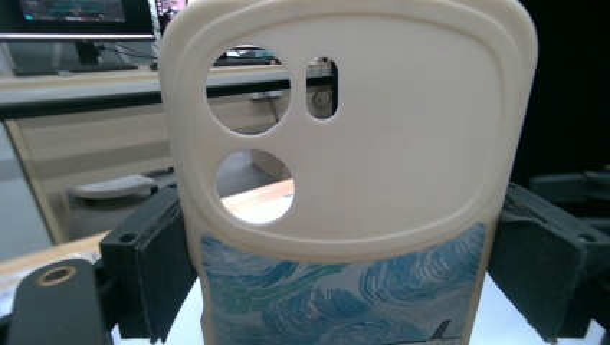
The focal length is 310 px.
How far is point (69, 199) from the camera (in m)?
1.825
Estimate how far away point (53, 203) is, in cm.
128.5
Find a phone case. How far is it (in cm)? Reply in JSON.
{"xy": [374, 144], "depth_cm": 6.4}
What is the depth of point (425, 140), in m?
0.064
